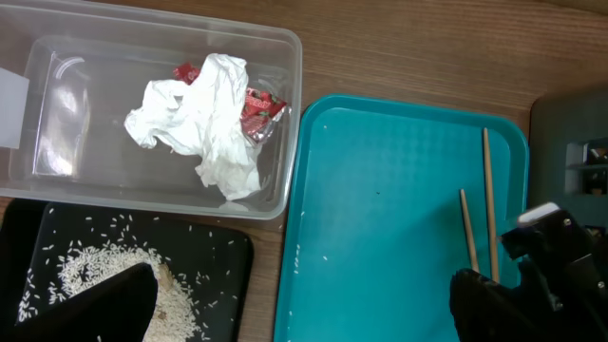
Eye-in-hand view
camera-to-chopstick seen at (463, 196) distance: 40.4 cm
fingertips → the teal tray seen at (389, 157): 33.1 cm
required lateral move for the chopstick seen at (463, 196): Right
